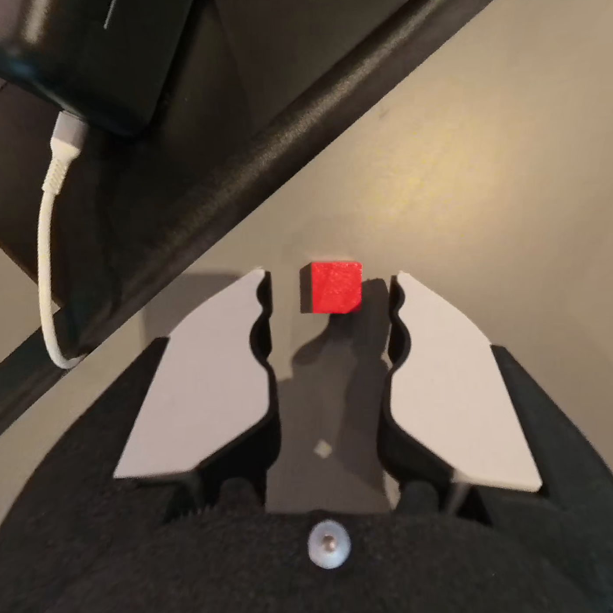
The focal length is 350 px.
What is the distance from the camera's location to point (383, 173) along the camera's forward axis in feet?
0.49

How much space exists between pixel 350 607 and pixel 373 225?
0.444 feet

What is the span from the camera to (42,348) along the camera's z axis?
17.2 cm

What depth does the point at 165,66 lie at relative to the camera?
14.0 centimetres

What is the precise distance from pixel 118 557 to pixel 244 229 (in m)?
0.13

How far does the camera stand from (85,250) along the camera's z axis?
16.3cm

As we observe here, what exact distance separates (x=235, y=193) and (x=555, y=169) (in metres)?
0.14

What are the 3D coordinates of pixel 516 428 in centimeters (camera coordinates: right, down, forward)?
(4.2, 2.4, 6.8)

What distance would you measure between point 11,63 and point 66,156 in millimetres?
47

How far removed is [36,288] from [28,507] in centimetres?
13.7

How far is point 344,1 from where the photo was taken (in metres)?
0.14

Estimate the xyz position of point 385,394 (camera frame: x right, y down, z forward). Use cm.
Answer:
(1.8, 2.0, 7.7)

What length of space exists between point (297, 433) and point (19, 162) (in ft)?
0.56

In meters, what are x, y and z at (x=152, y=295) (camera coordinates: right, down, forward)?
(-0.068, -0.005, 0.166)

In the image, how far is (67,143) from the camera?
0.14 metres

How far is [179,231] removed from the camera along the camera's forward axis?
16.0 centimetres

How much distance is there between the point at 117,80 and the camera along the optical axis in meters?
0.12

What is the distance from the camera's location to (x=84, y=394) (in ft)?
0.57
